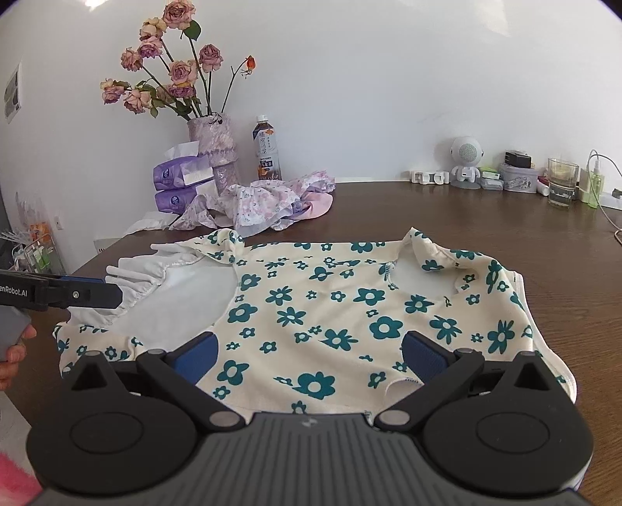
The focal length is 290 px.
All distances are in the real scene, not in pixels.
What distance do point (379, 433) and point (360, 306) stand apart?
0.237 meters

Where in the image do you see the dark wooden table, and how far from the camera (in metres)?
[447,210], 0.510 metres

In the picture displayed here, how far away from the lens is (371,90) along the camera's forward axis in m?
0.654

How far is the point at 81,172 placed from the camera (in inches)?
39.49

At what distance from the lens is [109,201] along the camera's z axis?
103.8cm

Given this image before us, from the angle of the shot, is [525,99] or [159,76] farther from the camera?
[159,76]

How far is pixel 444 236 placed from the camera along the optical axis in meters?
0.412

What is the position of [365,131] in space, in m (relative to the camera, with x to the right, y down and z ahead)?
(0.147, -0.349, 0.714)

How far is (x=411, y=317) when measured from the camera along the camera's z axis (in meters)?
0.256

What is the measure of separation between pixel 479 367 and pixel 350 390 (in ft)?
0.452

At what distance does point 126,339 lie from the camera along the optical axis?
236 millimetres

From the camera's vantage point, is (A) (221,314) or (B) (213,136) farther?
(B) (213,136)

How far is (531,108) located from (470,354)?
856mm

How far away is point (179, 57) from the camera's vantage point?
2.166 ft

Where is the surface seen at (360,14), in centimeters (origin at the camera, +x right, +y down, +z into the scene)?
(13.4, -65.3, 54.9)

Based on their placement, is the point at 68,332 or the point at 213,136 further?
the point at 213,136

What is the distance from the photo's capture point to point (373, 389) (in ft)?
0.630

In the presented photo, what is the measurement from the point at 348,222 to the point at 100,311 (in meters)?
0.421
